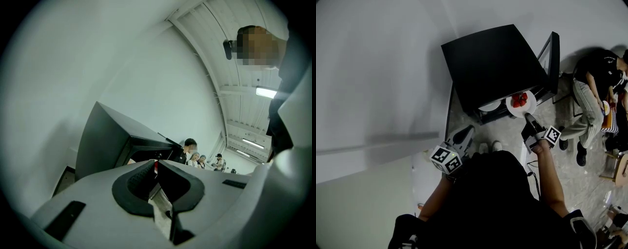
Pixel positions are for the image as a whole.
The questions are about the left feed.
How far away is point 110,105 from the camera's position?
0.688 meters

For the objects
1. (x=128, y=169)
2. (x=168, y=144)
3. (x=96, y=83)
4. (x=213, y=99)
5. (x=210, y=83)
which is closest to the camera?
(x=128, y=169)

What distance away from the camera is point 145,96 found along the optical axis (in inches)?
33.51

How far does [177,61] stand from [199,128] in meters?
1.496

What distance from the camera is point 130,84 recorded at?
2.398ft

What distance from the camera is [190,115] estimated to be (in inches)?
53.35

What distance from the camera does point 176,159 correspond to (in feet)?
1.378

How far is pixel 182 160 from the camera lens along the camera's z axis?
136.1 centimetres

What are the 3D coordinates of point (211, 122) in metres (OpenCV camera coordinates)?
(1.635, -0.053, 1.885)

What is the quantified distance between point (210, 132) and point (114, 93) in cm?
264.8

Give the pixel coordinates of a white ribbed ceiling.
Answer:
[214,34]

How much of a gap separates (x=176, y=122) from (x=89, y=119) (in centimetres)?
114.9

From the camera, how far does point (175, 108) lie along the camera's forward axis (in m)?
1.129

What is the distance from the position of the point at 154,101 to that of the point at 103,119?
0.794m

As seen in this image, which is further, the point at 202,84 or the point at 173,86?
the point at 202,84

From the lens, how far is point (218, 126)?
7.459 ft

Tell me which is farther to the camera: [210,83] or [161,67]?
[210,83]

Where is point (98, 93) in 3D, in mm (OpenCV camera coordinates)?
(-575, -304, 590)
